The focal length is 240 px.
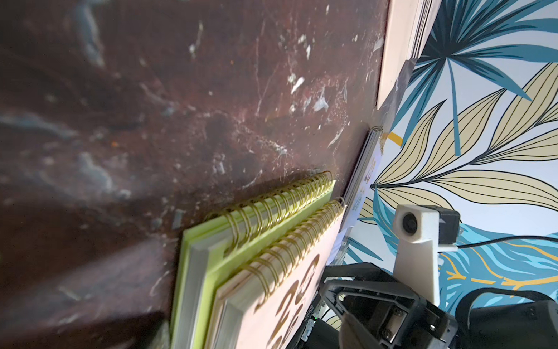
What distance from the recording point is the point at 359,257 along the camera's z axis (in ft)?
2.27

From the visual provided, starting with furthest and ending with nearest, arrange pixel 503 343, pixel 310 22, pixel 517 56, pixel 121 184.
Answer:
1. pixel 517 56
2. pixel 503 343
3. pixel 310 22
4. pixel 121 184

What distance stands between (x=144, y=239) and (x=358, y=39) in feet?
0.58

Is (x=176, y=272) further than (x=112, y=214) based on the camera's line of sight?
Yes

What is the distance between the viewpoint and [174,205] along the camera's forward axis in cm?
7.5

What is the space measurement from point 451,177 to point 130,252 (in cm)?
66.5

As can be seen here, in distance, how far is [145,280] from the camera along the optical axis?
7.4 cm

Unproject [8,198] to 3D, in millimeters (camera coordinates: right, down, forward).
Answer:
(-50, 4, 39)

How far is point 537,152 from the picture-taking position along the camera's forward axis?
1.685ft

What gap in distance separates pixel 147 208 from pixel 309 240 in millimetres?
97

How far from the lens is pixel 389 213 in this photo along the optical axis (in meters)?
0.65

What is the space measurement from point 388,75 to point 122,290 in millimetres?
310

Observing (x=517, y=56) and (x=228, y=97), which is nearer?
(x=228, y=97)

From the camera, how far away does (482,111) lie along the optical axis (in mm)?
546

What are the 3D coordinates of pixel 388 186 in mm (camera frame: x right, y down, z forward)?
(272, 30, 641)

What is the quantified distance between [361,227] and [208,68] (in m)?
0.68

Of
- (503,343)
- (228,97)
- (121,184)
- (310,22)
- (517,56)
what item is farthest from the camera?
(517,56)

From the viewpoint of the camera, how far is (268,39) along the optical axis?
91 mm

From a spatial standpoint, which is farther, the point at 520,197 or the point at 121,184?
the point at 520,197

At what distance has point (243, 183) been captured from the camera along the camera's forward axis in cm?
10.7

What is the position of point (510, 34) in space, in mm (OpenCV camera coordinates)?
(434, -246, 518)

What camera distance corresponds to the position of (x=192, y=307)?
8.1 centimetres

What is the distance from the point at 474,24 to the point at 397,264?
0.53 metres
